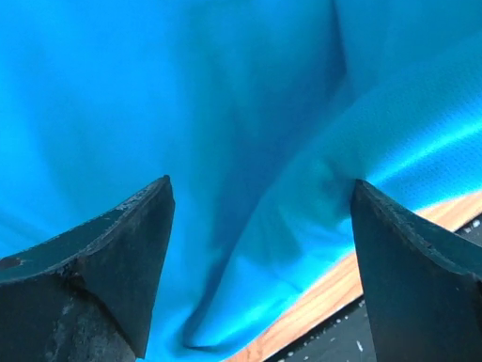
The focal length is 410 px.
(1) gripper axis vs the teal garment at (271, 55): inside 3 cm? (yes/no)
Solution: yes
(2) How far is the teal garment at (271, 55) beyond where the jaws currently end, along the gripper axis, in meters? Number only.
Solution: 0.091
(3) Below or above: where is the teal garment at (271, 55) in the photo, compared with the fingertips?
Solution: above
